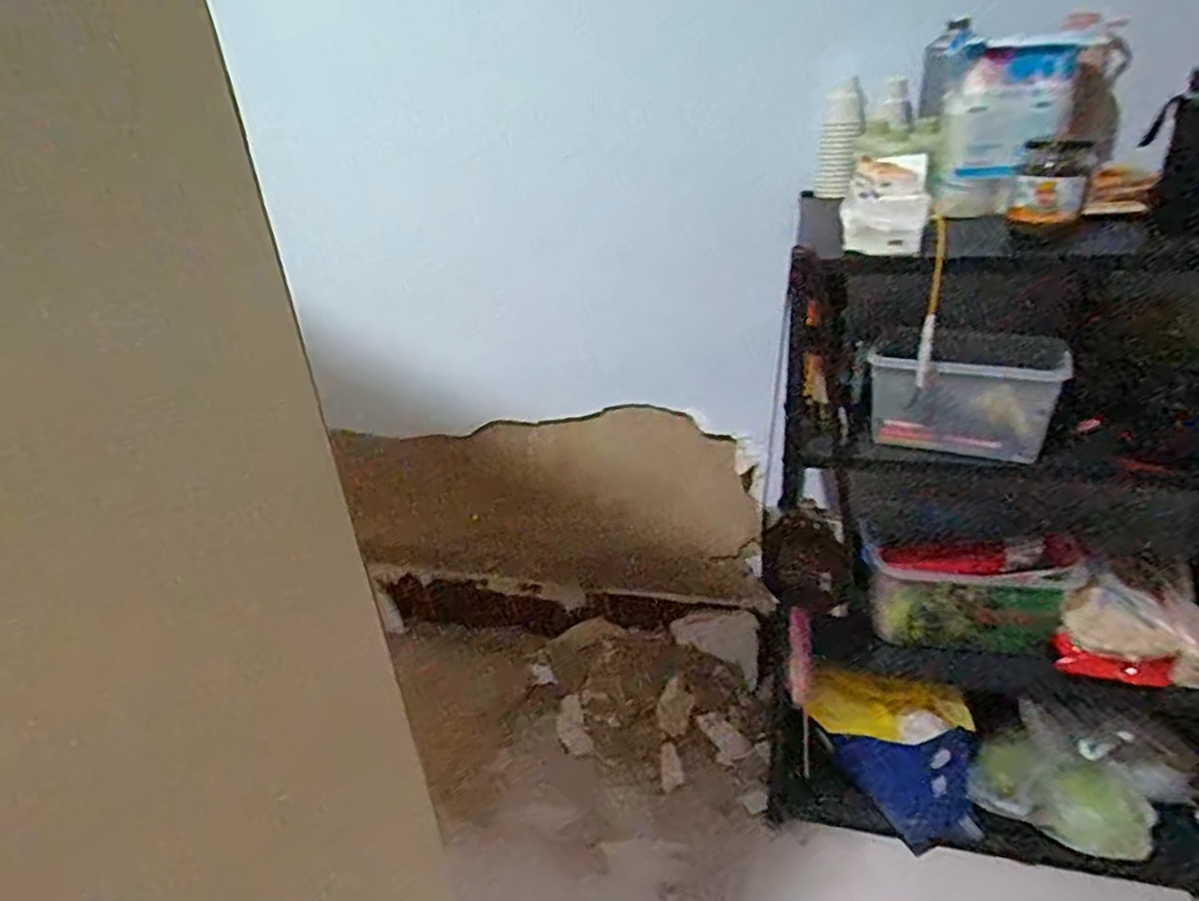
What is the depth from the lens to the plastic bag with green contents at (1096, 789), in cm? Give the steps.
Edge pixels: (1017, 710), (1198, 793)
Actual size parallel to the image plane ≈ 33.6 cm
Apparent size = √((1198 − 1017)² + (793 − 710)²) = 199 px
Focal length ≈ 730 px
Distance = focal length × actual size / apparent size = 730 × 33.6 / 199 = 123.3 cm
